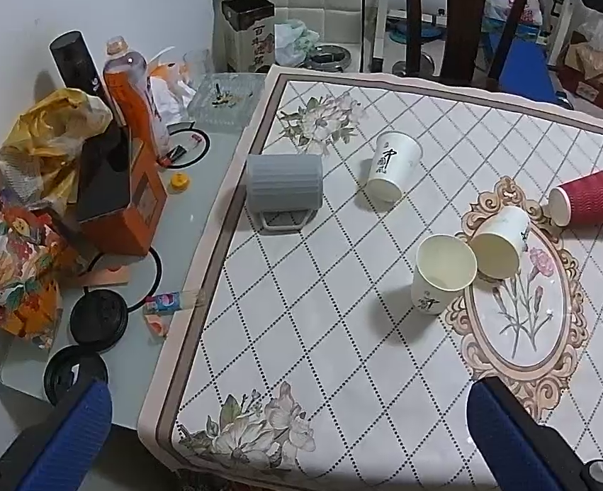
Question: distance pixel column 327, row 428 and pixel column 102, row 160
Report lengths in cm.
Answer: roughly 44.0 cm

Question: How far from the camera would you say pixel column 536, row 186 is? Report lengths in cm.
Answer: roughly 64.5 cm

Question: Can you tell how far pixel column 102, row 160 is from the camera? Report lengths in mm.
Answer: roughly 531 mm

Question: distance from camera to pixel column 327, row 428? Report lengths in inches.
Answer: roughly 17.9 in

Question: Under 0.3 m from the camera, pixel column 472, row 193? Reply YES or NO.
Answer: NO

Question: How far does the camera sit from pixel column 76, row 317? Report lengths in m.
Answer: roughly 0.525 m

